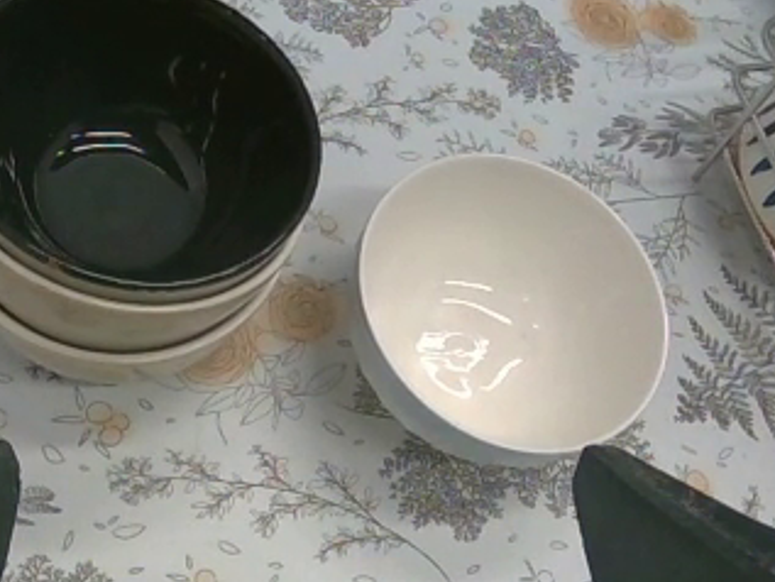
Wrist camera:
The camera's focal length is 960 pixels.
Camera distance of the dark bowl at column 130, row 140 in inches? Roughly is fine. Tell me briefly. Close to 13 inches.
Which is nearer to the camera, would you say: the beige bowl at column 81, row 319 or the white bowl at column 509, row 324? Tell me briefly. Should be the beige bowl.
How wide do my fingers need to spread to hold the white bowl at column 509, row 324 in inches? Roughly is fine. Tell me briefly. 4 inches
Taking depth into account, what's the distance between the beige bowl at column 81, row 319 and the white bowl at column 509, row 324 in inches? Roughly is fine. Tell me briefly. Best guess: 7 inches.
